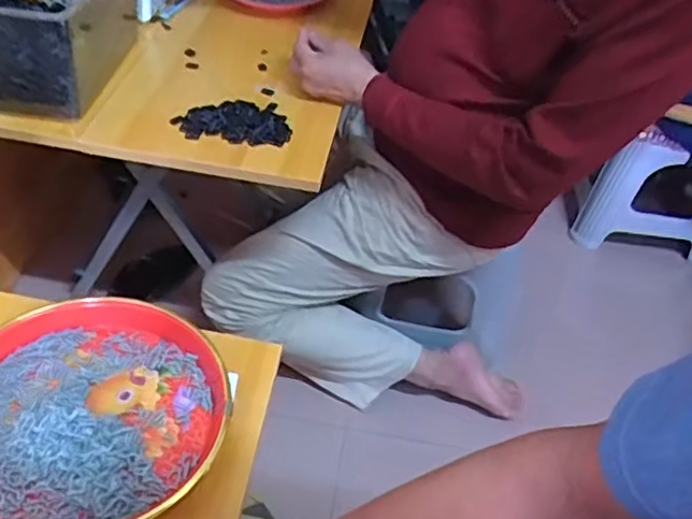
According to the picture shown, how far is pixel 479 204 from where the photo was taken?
31.52 inches

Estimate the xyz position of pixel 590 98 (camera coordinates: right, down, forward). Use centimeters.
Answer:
(23.2, -15.2, 65.5)

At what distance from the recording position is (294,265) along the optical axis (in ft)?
3.085

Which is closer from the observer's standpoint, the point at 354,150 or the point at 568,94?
the point at 568,94

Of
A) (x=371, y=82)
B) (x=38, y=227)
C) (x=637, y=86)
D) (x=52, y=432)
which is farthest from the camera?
(x=38, y=227)

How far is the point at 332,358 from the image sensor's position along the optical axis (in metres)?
1.006

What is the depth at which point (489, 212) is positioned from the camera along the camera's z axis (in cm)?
79.7

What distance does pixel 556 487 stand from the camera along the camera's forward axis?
0.383 metres

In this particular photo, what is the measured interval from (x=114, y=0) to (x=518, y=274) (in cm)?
83.2

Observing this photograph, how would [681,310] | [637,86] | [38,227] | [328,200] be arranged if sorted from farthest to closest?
1. [38,227]
2. [681,310]
3. [328,200]
4. [637,86]

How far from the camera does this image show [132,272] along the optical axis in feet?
3.916

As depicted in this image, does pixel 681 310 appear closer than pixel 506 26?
No

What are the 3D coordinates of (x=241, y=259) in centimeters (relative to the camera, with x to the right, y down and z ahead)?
(-15.7, 0.1, 96.2)

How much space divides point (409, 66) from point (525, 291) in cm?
58.3

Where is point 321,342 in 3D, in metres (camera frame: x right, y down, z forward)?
(-0.038, 0.128, 0.992)

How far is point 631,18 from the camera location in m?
0.606

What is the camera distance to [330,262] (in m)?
0.928

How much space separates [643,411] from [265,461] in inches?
29.74

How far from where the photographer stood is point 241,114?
81.2cm

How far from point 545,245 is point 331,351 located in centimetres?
52.2

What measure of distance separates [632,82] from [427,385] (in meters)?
0.573

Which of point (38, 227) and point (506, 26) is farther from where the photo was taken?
point (38, 227)

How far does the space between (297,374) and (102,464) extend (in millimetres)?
650
